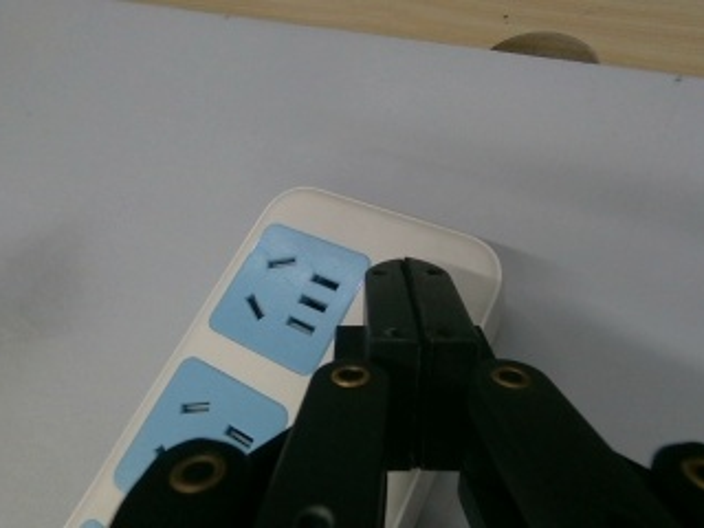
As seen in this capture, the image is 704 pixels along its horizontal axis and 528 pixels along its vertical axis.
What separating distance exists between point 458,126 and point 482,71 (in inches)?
1.05

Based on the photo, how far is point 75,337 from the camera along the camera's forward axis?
17.1 cm

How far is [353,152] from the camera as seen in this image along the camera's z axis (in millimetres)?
176

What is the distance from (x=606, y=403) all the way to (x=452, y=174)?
83mm

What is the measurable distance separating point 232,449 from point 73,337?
140mm

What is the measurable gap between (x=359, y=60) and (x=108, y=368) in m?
0.151

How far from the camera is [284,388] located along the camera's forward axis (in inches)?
4.42

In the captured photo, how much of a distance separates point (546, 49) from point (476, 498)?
195mm

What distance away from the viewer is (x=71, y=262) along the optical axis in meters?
0.188

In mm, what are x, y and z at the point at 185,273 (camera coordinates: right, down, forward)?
(-59, 4, 171)

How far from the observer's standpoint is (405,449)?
0.255ft

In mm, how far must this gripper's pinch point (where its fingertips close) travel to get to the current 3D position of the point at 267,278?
35

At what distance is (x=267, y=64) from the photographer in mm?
211

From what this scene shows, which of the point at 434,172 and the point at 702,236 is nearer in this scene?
the point at 702,236

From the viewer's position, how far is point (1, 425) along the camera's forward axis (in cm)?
16.3

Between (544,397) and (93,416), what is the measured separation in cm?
14.5

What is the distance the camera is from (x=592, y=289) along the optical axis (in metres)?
0.132

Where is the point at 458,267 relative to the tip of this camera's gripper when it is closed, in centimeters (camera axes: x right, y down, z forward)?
(1.7, -0.6, 0.3)

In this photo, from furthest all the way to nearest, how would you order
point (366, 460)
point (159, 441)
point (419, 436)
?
point (159, 441) → point (419, 436) → point (366, 460)

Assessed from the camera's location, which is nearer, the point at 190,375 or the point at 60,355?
the point at 190,375

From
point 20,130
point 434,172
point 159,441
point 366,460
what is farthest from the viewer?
point 20,130

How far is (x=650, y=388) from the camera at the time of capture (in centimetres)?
11.8

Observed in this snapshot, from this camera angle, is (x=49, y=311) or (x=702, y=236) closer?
(x=702, y=236)

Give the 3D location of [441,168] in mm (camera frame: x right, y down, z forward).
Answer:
(30, -33, 163)

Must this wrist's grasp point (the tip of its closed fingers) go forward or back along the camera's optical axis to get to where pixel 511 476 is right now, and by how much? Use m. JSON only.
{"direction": "back", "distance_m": 0.058}

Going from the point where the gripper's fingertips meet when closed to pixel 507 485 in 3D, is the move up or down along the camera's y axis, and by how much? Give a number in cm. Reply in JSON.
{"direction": "down", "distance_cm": 1.9}

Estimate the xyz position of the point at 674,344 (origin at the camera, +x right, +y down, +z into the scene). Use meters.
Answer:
(0.082, 0.021, 0.121)
